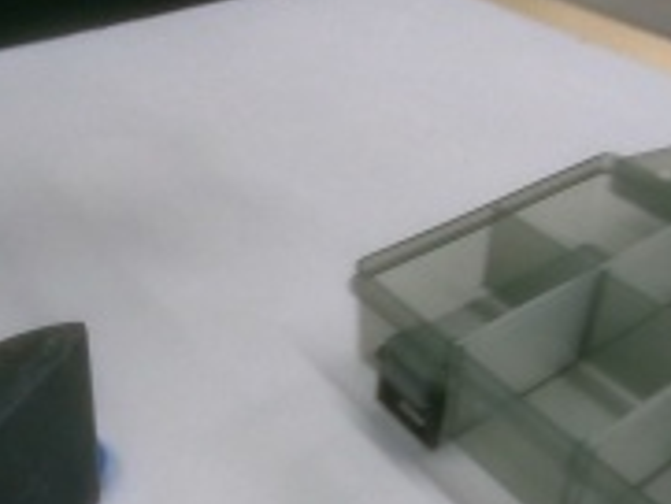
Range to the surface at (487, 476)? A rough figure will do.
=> ~244 mm
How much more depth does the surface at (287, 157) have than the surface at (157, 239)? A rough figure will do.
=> ~60 mm
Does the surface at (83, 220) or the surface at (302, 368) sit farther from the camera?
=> the surface at (83, 220)
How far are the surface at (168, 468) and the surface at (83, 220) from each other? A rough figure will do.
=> ~152 mm
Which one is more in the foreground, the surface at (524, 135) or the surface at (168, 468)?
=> the surface at (168, 468)
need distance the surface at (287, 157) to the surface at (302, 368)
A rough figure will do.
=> ~153 mm
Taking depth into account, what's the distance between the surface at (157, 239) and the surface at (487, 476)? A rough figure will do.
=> ~178 mm
